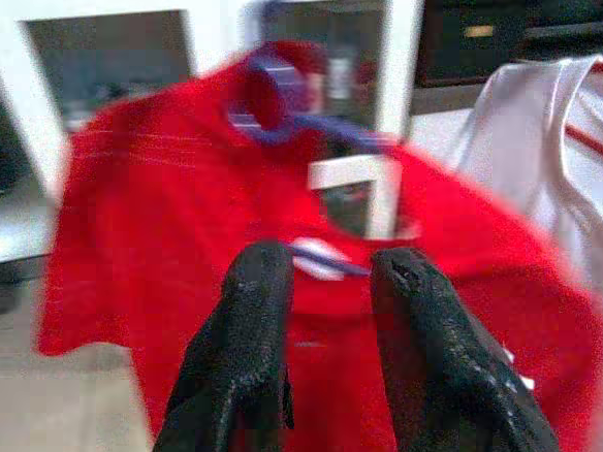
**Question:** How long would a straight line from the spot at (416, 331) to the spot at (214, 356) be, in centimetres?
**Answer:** 3.3 cm

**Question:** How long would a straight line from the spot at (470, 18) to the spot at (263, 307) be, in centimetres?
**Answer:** 92.8 cm

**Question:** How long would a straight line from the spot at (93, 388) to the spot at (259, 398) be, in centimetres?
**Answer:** 101.8 cm

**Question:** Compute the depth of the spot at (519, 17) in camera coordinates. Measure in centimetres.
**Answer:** 84.5 cm

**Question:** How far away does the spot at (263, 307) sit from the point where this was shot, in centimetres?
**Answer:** 7.0 cm

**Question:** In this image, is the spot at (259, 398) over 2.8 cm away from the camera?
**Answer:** Yep

